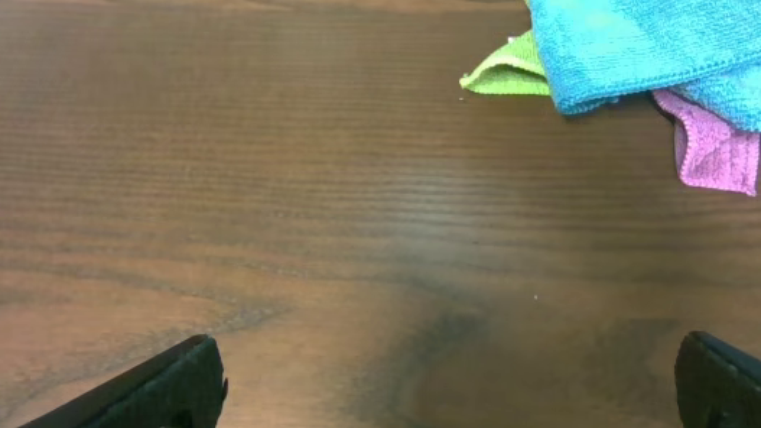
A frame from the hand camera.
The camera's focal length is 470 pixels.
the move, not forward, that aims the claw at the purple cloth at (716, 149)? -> Right: 0.129 meters, up: 0.000 meters
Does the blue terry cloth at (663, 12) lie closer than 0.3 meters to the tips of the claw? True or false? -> True
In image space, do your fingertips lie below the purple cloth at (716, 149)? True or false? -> True
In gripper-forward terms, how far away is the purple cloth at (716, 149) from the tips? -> 0.139 meters
